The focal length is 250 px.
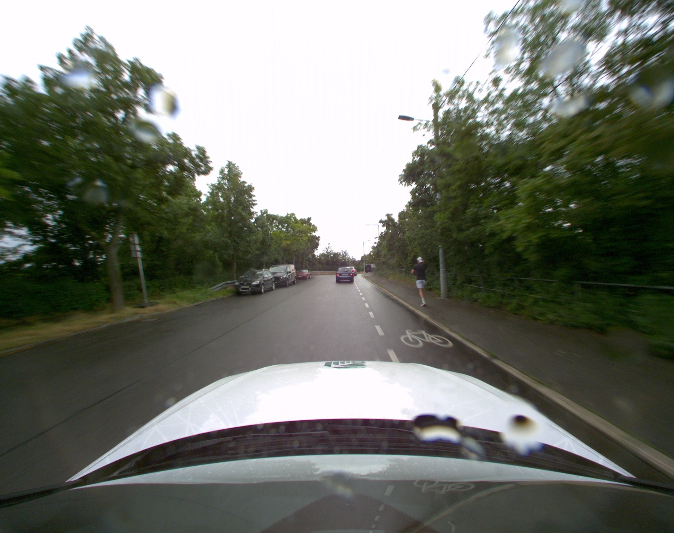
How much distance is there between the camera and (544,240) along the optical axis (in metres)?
5.86

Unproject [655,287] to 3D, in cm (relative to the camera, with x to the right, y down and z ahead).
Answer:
(508, 36, 408)

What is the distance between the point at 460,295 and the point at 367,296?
4457 millimetres

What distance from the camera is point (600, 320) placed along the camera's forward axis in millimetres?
4815

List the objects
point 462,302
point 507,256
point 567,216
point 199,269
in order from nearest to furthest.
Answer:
point 567,216, point 507,256, point 462,302, point 199,269

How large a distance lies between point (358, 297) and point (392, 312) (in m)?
4.14

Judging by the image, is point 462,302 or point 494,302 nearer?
point 494,302

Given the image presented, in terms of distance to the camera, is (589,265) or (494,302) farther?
(494,302)

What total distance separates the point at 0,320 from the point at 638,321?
54.0 ft

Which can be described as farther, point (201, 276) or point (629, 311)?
point (201, 276)

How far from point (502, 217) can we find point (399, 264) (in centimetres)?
2021

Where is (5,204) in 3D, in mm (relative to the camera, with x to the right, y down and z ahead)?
(-8054, -1426, 6042)

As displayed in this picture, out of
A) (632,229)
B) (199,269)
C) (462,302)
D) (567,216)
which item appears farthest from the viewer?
(199,269)

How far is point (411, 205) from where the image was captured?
45.1 feet

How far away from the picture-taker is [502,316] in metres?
6.99

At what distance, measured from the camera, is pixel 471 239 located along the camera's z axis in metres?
8.11

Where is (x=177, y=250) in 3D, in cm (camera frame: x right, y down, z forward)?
(-1006, -86, 1548)

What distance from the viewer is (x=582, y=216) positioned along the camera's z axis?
469 cm

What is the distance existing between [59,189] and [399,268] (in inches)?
935

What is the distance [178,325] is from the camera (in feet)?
24.0

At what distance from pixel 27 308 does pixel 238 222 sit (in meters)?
9.92

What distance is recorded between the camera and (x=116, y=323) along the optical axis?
7584 millimetres

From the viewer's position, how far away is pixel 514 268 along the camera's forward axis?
861 cm
